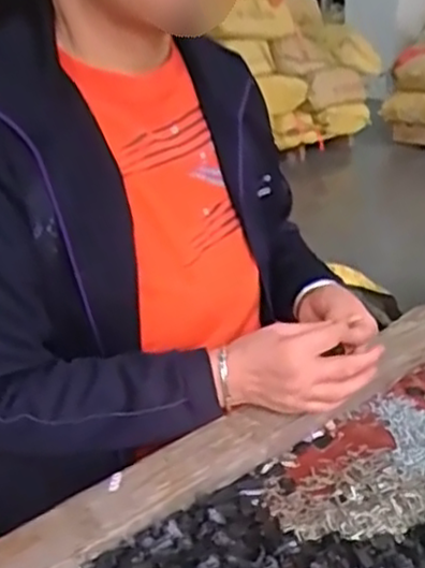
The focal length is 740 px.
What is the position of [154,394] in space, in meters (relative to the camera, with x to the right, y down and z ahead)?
(-0.055, 0.105, 0.704)

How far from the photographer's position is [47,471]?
2.692 feet

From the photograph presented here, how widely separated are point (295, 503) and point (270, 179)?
403 millimetres

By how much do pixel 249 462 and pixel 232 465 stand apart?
0.02 meters

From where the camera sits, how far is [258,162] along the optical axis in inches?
33.86

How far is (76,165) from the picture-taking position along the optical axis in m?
0.67

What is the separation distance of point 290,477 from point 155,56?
0.41 metres

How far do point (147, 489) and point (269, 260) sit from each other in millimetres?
342

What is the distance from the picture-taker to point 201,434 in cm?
70.8

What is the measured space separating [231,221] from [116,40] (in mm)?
204

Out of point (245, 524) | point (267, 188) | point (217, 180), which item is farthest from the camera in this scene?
point (267, 188)

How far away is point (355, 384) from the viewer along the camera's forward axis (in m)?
0.69

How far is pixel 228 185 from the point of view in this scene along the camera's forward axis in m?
0.81

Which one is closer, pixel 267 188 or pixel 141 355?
pixel 141 355

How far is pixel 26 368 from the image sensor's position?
2.319ft

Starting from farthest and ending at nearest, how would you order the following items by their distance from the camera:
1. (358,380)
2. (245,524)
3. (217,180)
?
(217,180)
(358,380)
(245,524)

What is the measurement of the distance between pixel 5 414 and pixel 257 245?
0.33m

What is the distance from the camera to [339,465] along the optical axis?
2.317 feet

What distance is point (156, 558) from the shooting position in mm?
567

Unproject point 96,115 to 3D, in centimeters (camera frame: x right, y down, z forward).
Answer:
(-10.1, -14.6, 71.0)

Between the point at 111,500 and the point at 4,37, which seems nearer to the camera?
the point at 111,500

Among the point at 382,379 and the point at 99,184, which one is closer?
the point at 99,184

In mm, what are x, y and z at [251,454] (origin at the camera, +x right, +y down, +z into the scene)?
(36, 161, 685)
